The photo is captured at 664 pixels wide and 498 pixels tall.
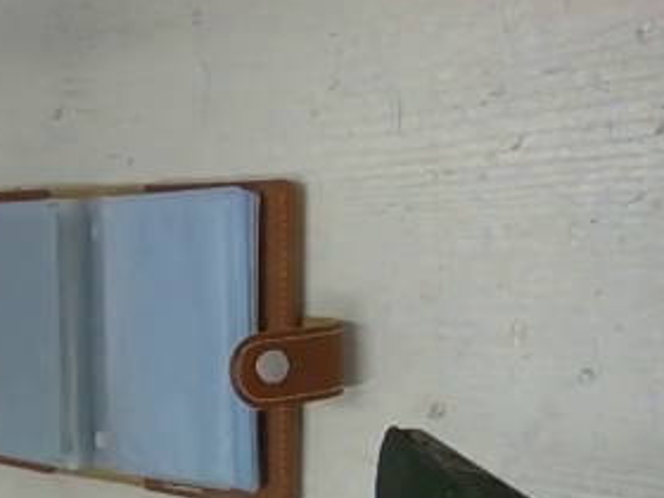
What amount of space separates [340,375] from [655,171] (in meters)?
0.102

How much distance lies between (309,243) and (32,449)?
13.4 cm

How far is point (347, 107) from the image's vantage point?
0.318m

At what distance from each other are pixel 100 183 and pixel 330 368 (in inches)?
4.49

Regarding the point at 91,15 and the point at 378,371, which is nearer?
the point at 378,371

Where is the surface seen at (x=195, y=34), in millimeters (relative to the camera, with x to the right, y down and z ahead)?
(-46, -71, 342)

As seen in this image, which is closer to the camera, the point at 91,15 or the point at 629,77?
the point at 629,77

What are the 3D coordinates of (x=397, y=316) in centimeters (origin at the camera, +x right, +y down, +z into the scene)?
(1.8, 2.0, 31.0)

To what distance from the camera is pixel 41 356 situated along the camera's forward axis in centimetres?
36.1

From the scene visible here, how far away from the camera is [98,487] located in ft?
1.188

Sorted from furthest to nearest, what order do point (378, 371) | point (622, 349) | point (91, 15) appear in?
point (91, 15) > point (378, 371) > point (622, 349)

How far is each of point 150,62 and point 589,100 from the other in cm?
14.6

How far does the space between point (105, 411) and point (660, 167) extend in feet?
0.630

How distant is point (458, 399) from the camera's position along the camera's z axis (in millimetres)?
301

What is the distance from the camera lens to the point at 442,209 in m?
0.304

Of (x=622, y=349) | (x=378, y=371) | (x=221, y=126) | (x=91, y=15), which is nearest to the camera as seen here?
(x=622, y=349)

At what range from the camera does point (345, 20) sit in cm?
31.8

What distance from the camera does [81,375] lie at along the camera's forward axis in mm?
354

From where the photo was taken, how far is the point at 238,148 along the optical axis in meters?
0.335

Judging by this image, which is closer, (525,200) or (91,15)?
(525,200)

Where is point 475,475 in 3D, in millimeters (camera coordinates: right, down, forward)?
(16, 26, 121)

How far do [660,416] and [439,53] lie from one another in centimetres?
11.5

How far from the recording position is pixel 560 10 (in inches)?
11.40
